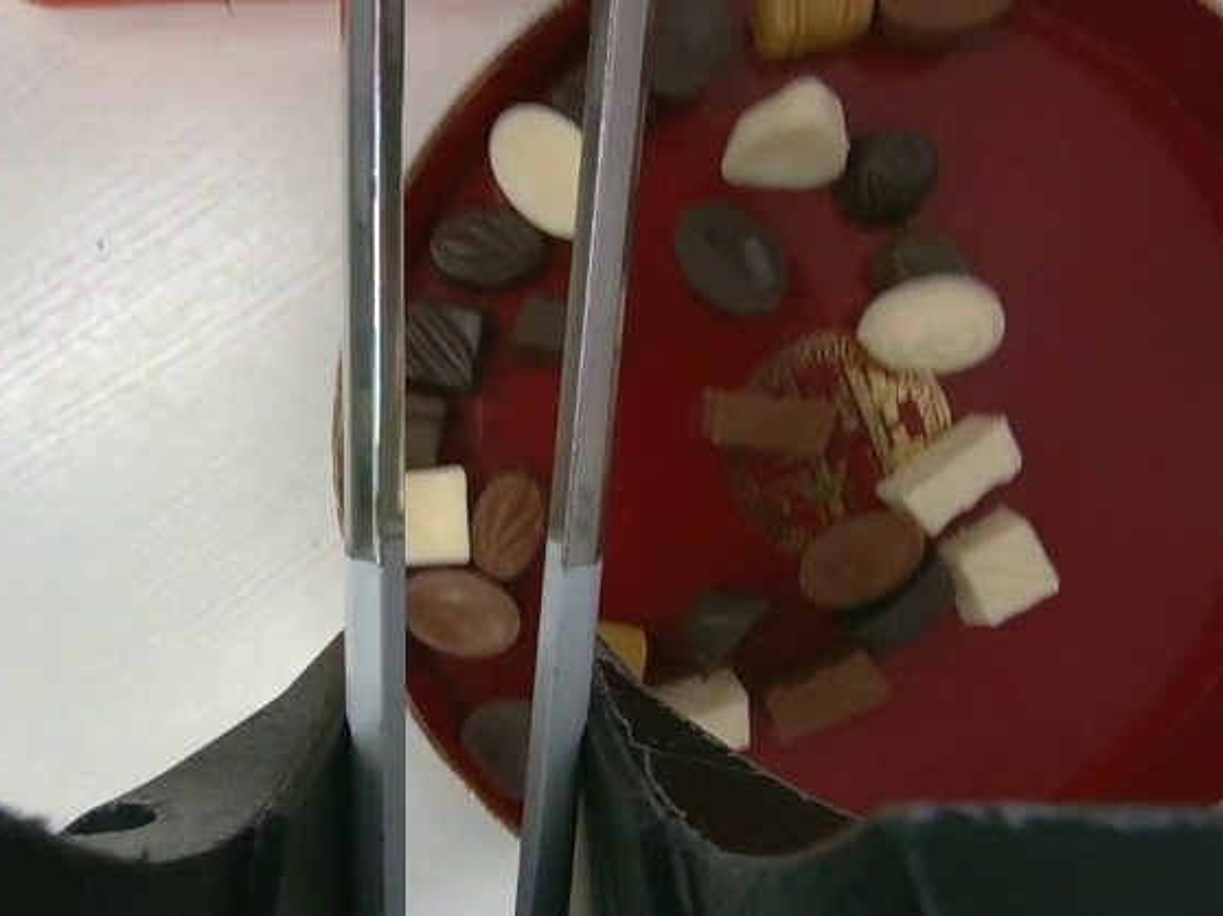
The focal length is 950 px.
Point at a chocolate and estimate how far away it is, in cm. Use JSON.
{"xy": [485, 242], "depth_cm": 27.4}
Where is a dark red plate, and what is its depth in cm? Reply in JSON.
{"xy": [1149, 207], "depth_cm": 28.2}
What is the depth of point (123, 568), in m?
0.303
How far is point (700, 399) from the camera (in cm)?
28.8
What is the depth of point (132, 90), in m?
0.288
